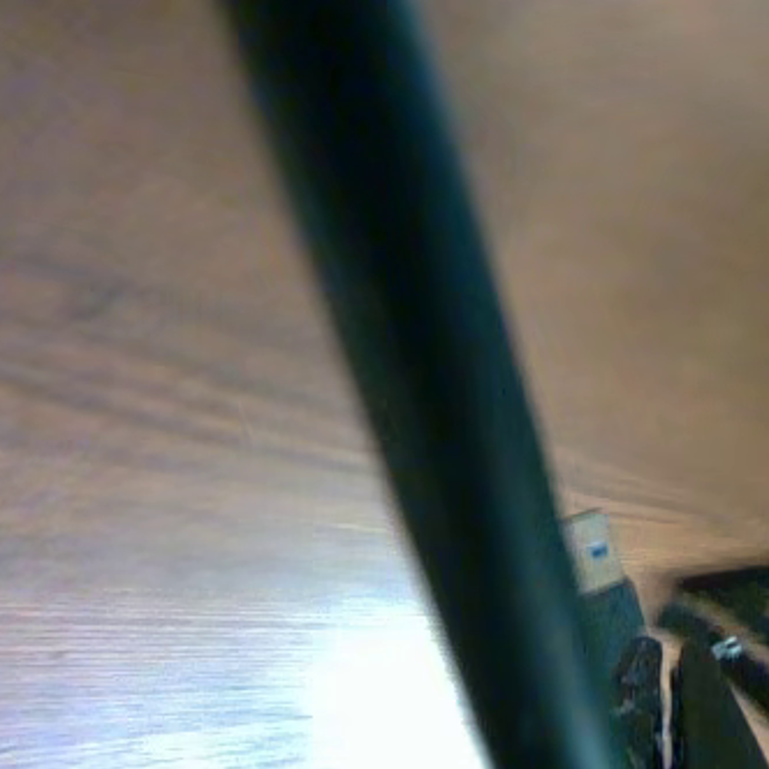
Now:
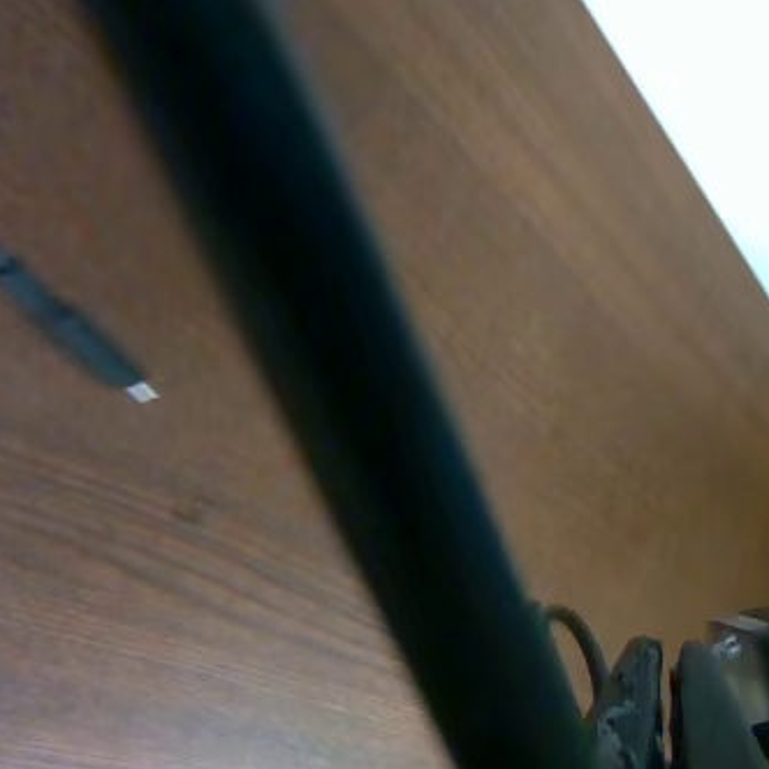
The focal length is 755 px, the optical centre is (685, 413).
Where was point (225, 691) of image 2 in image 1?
[213, 522]
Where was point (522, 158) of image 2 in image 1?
out of view
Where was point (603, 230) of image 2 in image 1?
out of view
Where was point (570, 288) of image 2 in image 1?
out of view
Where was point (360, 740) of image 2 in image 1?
[402, 559]
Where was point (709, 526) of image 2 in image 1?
out of view
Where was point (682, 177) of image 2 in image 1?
out of view
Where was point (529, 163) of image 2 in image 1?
out of view
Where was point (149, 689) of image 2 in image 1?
[108, 528]
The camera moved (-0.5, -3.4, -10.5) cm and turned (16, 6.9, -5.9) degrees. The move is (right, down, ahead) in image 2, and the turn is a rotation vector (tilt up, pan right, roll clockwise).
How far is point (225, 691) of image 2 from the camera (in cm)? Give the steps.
In image 1: (213, 522)
Lens distortion: small
With the camera's turn undone = (213, 522) rotated by (-16, -6.9, 5.9) degrees = (7, 709)
Parallax in x = 7 - 225 = -218 px
Pixels from centre = 7 - 685 = -678 px
Depth = (focal length · move right - pixels from centre · move ahead) / parallax = (755 · (-0.5) - (-678) · (-10.5)) / (-218) = (-377.5 - 7119) / (-218) = -7496.5 / (-218) = 34.4 cm
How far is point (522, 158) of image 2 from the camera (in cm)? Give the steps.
In image 1: out of view, so can't triangulate
Depth ≈ 46.4 cm
